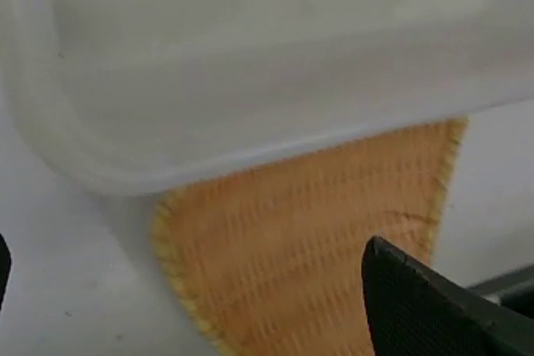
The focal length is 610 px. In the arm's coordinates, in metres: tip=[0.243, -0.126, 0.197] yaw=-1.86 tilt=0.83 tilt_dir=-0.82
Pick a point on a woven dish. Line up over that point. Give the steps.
Woven dish: pixel (259, 246)
Going straight down, the gripper lands at: (96, 193)
Offset right in the image: about 0.143 m
Offset up in the image: about -0.071 m
Image right, in the arm's axes = (cos(yaw), sin(yaw)) = (cos(-1.86), sin(-1.86)) = (-0.285, -0.958)
Image up, in the arm's axes = (-sin(yaw), cos(yaw)) = (0.958, -0.285)
Move = offset right * image right + offset up * image up = 0.143 * (-0.285, -0.958) + (-0.071) * (0.958, -0.285) = (-0.109, -0.117) m
Target = tip + move = (0.243, -0.126) + (-0.109, -0.117) = (0.134, -0.243) m
Distance to move = sqrt((-0.109)^2 + (-0.117)^2) = 0.160 m
Lined up before moving (within 0.02 m)? 0.160 >= 0.02, so no
